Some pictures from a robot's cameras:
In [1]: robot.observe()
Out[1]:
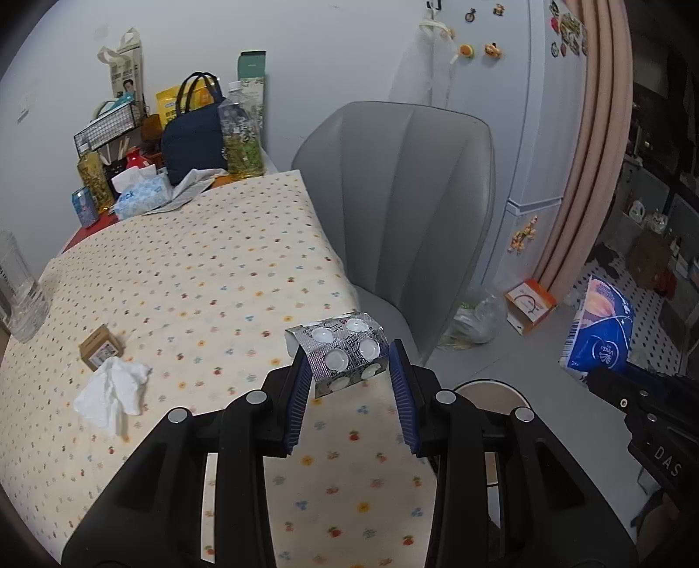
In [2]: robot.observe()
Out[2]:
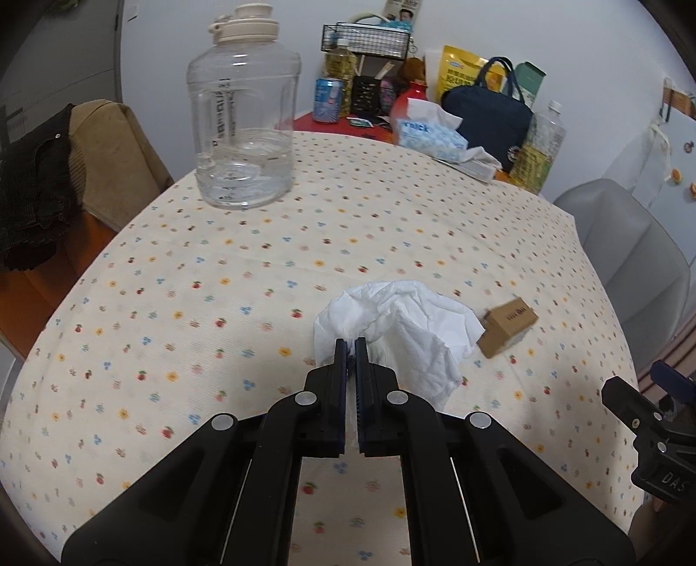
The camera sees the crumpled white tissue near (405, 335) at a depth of 4.6 inches.
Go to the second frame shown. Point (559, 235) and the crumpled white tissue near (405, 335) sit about 17.5 inches from each other.
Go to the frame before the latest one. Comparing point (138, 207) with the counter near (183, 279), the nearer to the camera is the counter near (183, 279).
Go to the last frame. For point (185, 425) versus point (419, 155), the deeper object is point (419, 155).
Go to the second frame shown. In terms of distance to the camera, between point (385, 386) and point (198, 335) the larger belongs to point (198, 335).
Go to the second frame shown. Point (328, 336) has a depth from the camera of 5.4 inches.
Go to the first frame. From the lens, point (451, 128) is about 16.9 inches away.
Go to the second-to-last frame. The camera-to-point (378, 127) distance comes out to 21.1 inches.
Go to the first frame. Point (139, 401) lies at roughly 6.6 inches from the camera.
